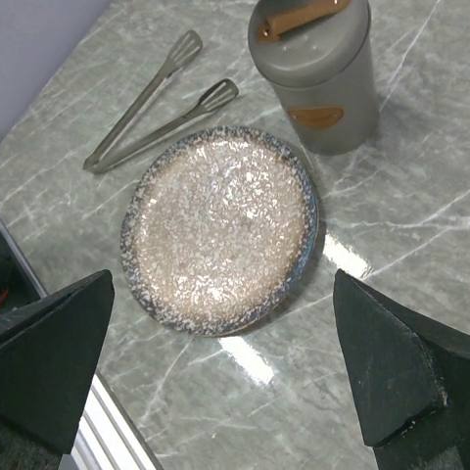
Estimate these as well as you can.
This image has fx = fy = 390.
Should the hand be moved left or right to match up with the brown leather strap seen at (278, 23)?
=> right
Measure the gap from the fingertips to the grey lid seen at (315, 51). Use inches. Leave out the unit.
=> 10
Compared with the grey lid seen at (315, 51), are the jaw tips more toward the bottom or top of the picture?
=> bottom
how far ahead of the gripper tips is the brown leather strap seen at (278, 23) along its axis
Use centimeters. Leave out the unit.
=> 27
